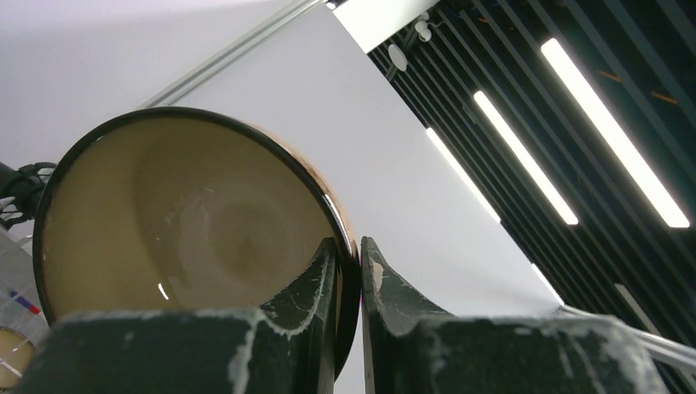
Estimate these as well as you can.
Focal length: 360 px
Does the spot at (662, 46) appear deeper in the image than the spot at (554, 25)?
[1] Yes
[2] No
2
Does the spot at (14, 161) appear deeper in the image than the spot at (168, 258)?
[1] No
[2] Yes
2
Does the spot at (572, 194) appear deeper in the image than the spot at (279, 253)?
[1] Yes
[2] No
1
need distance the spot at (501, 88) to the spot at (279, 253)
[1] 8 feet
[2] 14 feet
1
